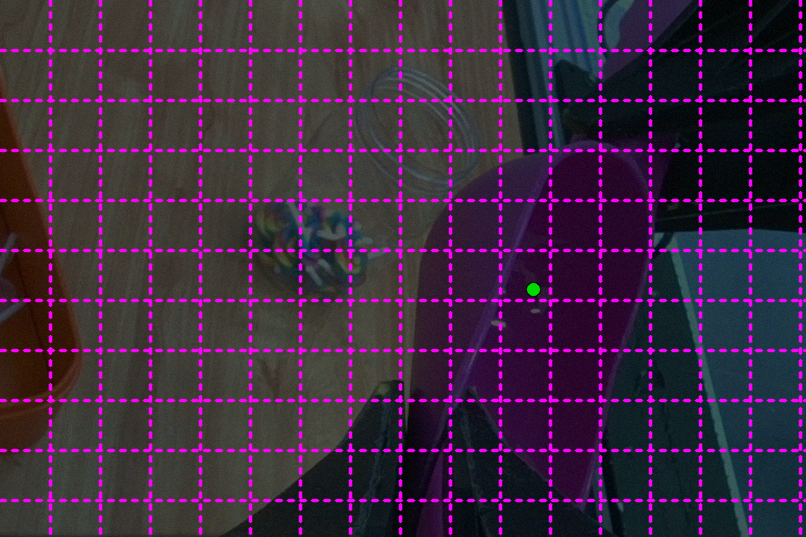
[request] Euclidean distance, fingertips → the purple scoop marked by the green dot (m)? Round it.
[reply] about 0.06 metres
